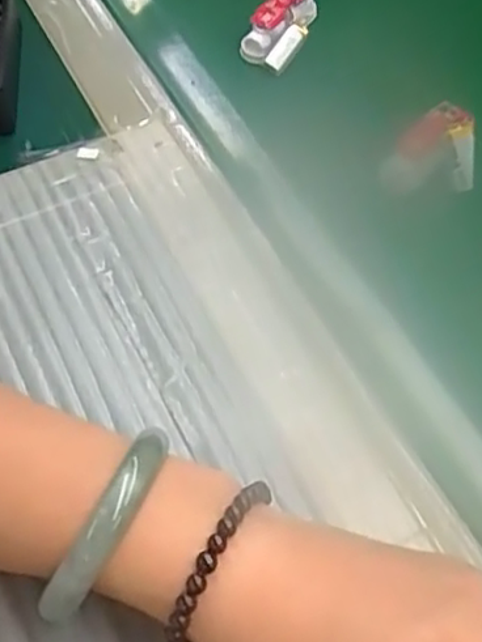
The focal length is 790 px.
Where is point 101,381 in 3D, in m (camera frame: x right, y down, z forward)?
(-0.056, 0.024, 0.321)

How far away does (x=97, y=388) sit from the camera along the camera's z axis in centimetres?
31.9

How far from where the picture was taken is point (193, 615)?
226 mm

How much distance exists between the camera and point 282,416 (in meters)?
0.313

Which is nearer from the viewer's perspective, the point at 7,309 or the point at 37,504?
the point at 37,504

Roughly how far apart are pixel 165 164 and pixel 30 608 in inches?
8.34

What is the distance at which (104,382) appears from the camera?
0.320 m

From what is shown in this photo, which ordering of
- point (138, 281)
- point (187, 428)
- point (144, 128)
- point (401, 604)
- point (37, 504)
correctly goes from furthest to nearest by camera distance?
point (144, 128) > point (138, 281) > point (187, 428) > point (37, 504) > point (401, 604)

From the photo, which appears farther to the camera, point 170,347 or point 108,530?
point 170,347

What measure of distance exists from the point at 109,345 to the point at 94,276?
0.119ft

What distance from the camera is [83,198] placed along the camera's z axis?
1.209 feet

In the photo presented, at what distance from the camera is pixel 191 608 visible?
22.6 cm

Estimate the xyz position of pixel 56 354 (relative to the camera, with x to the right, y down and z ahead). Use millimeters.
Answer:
(-76, 14, 326)

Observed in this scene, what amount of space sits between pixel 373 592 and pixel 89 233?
0.208m

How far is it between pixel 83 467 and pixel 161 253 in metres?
0.132

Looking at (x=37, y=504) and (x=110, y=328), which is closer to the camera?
(x=37, y=504)

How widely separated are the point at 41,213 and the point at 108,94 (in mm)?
81

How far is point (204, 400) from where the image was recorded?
12.49 inches

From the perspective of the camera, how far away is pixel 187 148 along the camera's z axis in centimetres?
39.9

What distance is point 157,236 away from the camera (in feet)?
1.186

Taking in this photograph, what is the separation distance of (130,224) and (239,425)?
113 millimetres

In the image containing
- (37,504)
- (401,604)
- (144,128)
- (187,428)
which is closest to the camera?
(401,604)

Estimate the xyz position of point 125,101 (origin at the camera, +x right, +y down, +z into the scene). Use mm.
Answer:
(-60, -114, 399)
